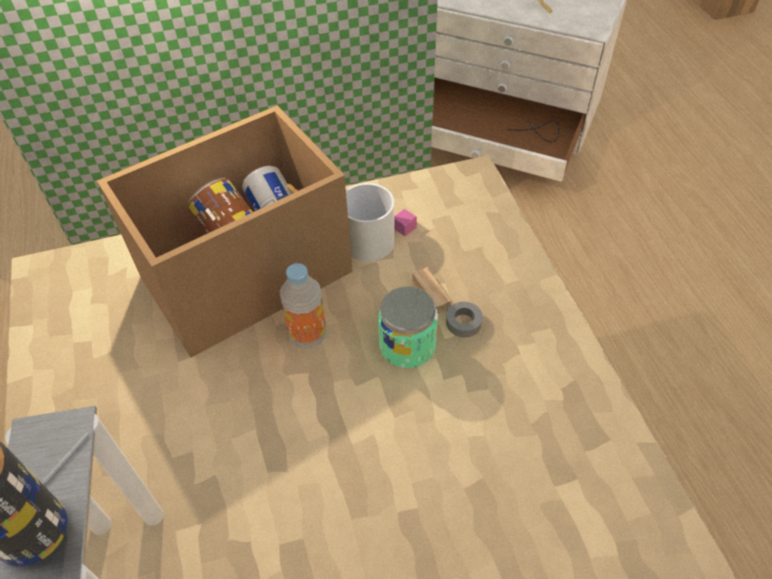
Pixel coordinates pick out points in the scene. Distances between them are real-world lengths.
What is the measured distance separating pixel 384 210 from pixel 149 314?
42.7 centimetres

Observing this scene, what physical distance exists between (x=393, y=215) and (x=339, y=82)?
1.753ft

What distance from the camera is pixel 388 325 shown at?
3.331 feet

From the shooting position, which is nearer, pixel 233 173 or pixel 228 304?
pixel 228 304

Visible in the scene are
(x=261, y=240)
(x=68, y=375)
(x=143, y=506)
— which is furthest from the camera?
(x=68, y=375)

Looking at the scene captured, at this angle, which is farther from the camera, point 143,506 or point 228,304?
point 228,304

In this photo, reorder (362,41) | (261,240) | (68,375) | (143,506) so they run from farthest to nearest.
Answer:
(362,41)
(68,375)
(261,240)
(143,506)

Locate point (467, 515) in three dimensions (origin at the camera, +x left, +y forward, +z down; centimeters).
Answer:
(-10.8, 94.0, 29.9)

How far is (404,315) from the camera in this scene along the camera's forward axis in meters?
1.019

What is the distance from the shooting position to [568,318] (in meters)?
1.136

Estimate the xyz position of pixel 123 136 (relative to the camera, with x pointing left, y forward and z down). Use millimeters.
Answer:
(563, 1519, -329)

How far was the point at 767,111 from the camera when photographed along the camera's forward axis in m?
2.422

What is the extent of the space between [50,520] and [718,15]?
2.945 meters

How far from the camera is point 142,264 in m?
1.051

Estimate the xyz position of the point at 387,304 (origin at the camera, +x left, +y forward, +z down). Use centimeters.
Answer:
(-0.2, 103.2, 2.1)

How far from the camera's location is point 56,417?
744 mm

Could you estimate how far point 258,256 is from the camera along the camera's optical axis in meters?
1.039

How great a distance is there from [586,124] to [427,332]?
1460 mm

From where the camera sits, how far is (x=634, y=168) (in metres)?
2.255

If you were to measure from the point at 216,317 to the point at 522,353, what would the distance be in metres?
0.472

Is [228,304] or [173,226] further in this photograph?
[173,226]

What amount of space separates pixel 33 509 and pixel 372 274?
2.264 ft

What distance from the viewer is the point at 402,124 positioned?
171.9cm
